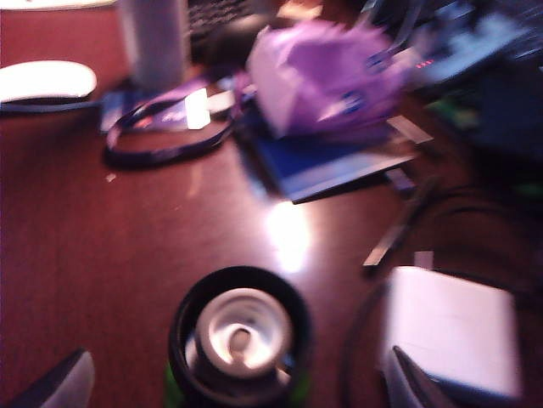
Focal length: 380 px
### Which is farther out, the point at (x=227, y=183) or the point at (x=305, y=272)?
[A] the point at (x=305, y=272) [B] the point at (x=227, y=183)
B

### What depth would a depth sensor at the camera report for the point at (x=421, y=234)?
[A] 12.1 centimeters [B] 34.8 centimeters [C] 20.6 centimeters [D] 59.0 centimeters
B

### distance camera the point at (x=444, y=345)
[A] 14.7 centimeters [B] 43.8 centimeters [C] 8.6 centimeters [D] 25.4 centimeters
D

### Is it the point at (x=333, y=93) or the point at (x=320, y=265) that's farther from the camera?
[A] the point at (x=333, y=93) [B] the point at (x=320, y=265)
A

### How far is the point at (x=344, y=110) from where the picture was taken?
[A] 6.0 centimeters [B] 36.9 centimeters [C] 11.0 centimeters [D] 20.2 centimeters
B

### how far between the point at (x=305, y=272) and the point at (x=444, y=345)
[A] 22.2 centimeters [B] 11.1 centimeters
B

